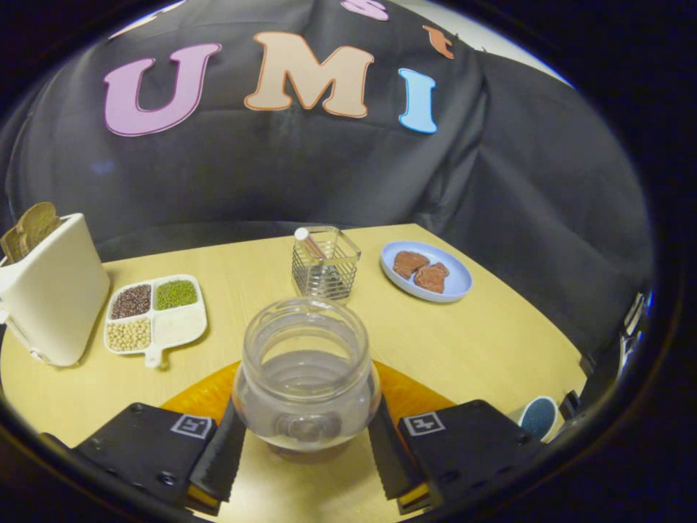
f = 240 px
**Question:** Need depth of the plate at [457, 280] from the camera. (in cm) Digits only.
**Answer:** 44.4

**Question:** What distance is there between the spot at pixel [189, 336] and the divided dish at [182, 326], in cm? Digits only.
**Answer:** 1.9

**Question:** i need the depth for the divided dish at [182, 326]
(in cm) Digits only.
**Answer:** 21.0

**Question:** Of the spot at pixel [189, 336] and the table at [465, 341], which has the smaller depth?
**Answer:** spot at pixel [189, 336]

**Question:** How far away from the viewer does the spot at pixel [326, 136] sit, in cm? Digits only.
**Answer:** 50.3

